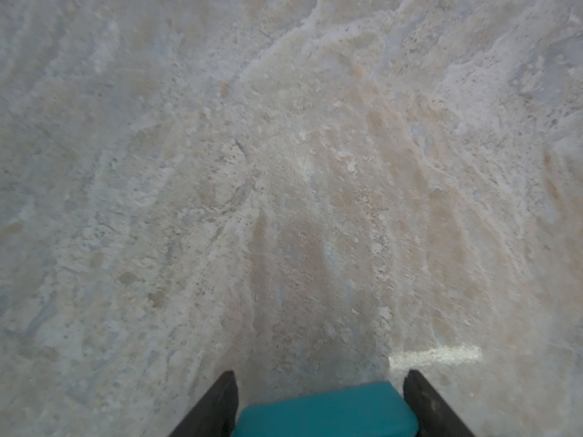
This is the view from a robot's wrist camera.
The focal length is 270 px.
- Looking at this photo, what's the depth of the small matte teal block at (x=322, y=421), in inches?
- approximately 3.3 inches
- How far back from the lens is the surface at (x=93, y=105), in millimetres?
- approximately 121 millimetres
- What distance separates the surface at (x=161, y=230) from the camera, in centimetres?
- approximately 11.4 centimetres
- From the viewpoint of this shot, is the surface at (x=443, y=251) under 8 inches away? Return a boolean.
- true
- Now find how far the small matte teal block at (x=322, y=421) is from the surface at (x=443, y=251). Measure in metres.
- approximately 0.077 metres
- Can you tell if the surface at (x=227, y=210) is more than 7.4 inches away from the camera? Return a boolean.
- false
